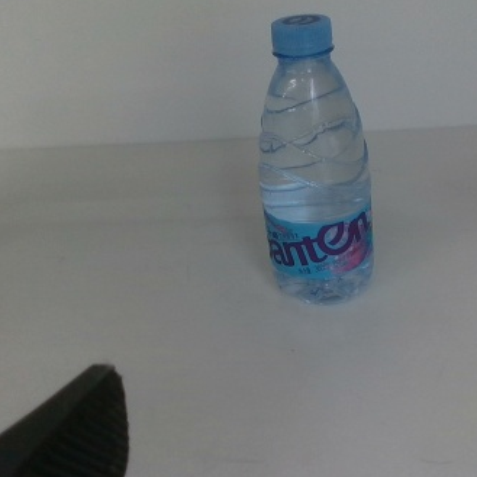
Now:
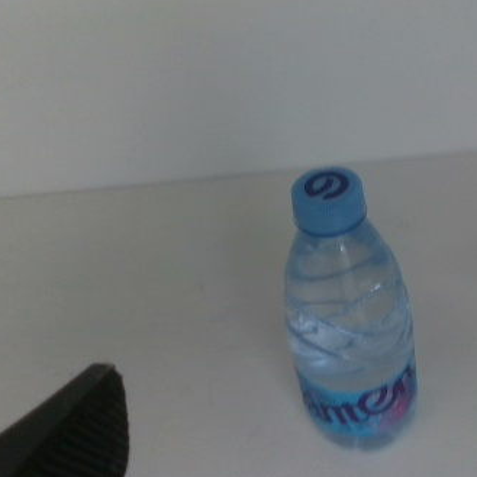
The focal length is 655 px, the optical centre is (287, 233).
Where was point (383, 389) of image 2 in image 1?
[340, 225]
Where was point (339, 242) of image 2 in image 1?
[307, 66]
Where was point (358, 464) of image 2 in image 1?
[316, 314]
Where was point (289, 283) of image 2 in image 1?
[263, 122]
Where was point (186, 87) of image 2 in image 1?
[193, 46]
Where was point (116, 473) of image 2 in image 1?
on the gripper
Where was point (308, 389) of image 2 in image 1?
[272, 227]
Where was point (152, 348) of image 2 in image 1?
[141, 243]
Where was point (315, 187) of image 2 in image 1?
[291, 21]
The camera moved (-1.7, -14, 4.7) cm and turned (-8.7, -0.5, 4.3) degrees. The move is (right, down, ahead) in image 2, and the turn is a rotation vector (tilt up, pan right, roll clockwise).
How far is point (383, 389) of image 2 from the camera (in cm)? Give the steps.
Same point in image 1: (340, 225)
Lens distortion: small
Corrected for the turn = (340, 225) rotated by (8.7, 0.5, -4.3) degrees = (342, 120)
Parallax in y = 120 - 389 = -269 px
Pixels from centre = 120 - 233 = -113 px
Depth = (focal length * move down - pixels from centre * move ahead) / parallax = (655 * (-14) - (-113) * 4.7) / (-269) = (-9170 - (-531.1)) / (-269) = -8638.9 / (-269) = 32.1 cm
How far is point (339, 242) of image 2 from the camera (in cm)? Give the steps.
Same point in image 1: (307, 66)
Lens distortion: small
Corrected for the turn = (307, 66) rotated by (8.7, 0.5, -4.3) degrees = (297, -46)
Parallax in y = -46 - 242 = -288 px
Pixels from centre = -46 - 233 = -279 px
Depth = (focal length * move down - pixels from centre * move ahead) / parallax = (655 * (-14) - (-279) * 4.7) / (-288) = (-9170 - (-1311.3)) / (-288) = -7858.7 / (-288) = 27.3 cm
